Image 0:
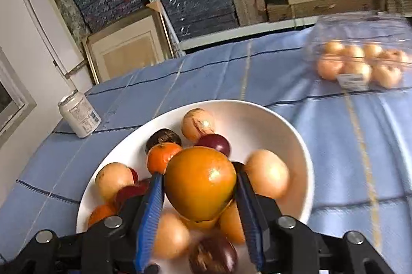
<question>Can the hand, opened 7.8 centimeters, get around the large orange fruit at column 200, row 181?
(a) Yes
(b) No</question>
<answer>a</answer>
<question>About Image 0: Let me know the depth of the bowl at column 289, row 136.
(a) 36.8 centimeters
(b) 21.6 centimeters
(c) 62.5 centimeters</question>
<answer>b</answer>
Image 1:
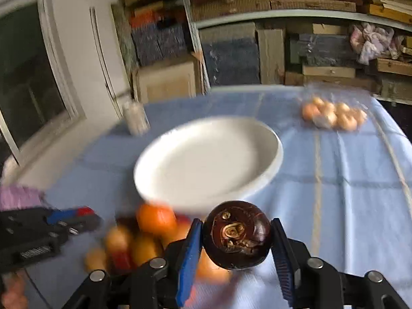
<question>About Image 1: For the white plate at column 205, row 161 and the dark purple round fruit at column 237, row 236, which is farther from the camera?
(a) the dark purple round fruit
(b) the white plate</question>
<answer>b</answer>
